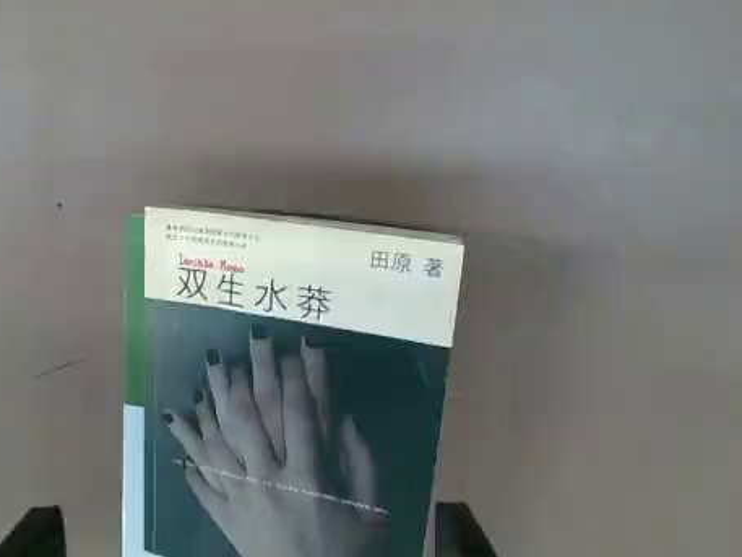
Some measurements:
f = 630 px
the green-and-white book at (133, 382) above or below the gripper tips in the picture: Above.
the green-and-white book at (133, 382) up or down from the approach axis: Down.
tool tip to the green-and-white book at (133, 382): 22.9 cm.
